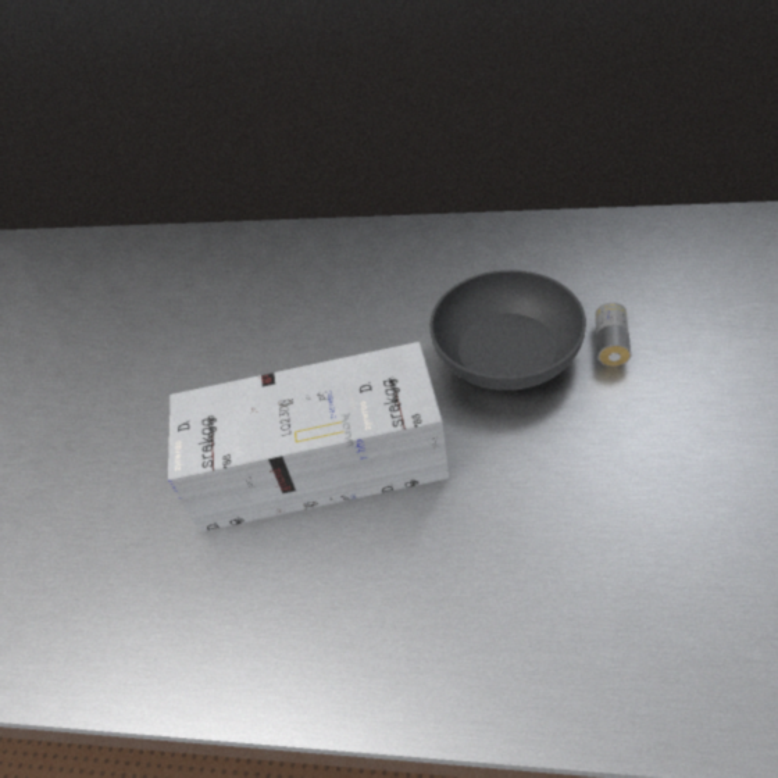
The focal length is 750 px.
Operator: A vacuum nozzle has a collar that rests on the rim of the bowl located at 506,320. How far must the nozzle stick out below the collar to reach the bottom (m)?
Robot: 0.031 m
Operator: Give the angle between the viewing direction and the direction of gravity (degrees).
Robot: 41°
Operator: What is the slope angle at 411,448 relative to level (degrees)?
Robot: 90°
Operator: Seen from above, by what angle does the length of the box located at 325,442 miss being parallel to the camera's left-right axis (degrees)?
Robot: 10°
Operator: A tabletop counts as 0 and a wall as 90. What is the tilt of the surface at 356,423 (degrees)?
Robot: 0°
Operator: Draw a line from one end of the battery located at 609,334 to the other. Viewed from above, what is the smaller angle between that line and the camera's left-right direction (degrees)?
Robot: 83°
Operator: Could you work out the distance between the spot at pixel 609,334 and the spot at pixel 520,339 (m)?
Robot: 0.076 m
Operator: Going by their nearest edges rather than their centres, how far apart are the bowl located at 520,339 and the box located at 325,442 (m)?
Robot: 0.022 m
